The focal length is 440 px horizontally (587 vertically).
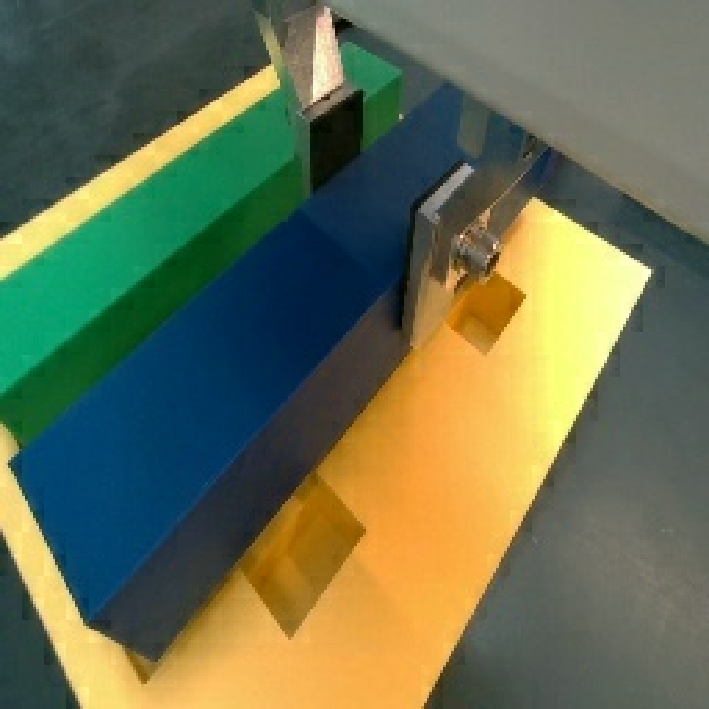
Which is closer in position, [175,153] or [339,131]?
[339,131]

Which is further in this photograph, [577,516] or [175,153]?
[175,153]

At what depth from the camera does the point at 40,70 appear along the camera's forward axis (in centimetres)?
28.0

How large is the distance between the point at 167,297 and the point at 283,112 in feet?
0.280

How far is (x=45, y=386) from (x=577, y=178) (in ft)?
1.064

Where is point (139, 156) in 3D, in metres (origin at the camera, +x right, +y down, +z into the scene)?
(-0.110, -0.081, 0.230)

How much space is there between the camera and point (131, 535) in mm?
87

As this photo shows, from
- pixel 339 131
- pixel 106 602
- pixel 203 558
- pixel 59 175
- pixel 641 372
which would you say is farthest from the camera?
pixel 59 175

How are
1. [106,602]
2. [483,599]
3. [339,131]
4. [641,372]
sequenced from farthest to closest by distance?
[641,372], [483,599], [339,131], [106,602]

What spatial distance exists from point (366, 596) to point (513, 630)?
80 millimetres

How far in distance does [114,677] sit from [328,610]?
0.197 feet

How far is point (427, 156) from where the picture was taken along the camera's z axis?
0.146 meters

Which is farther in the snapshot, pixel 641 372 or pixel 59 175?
pixel 59 175

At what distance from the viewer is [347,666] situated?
0.119 m

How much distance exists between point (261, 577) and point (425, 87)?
32.7 cm

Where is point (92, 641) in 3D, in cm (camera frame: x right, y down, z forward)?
(-7.2, 6.1, 12.3)

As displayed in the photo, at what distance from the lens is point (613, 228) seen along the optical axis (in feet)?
0.920

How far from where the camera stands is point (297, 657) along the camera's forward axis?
0.120 meters

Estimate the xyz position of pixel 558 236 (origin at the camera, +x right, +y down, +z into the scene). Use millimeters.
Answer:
(97, -42, 198)

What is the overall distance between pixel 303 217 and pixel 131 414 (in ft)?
0.206

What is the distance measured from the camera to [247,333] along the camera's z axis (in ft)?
0.360

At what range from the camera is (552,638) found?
170mm

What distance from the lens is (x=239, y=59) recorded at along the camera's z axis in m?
0.353
